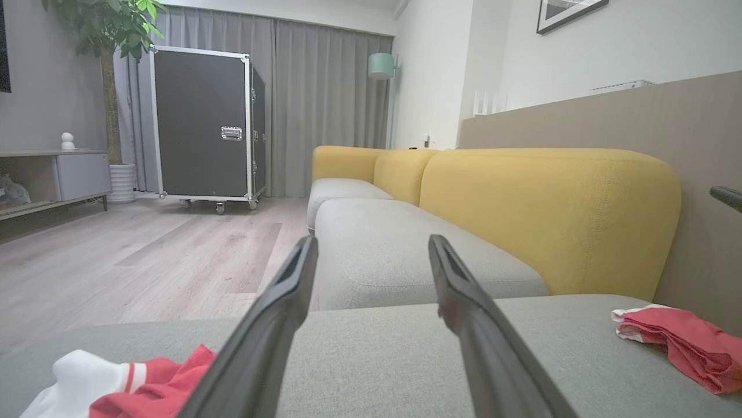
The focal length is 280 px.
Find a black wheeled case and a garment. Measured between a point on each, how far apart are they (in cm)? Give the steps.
Black wheeled case: pixel (203, 121), depth ~ 221.1 cm
Garment: pixel (134, 383), depth ~ 22.3 cm
Offset across the image ~ 146.5 cm
Depth offset = 221.1 - 22.3 = 198.8 cm
Straight-line distance = sqrt(offset across the image**2 + depth offset**2) = sqrt(146.5**2 + 198.8**2) = 246.9 cm
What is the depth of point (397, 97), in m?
3.210
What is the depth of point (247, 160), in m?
2.363
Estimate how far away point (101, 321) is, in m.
0.919
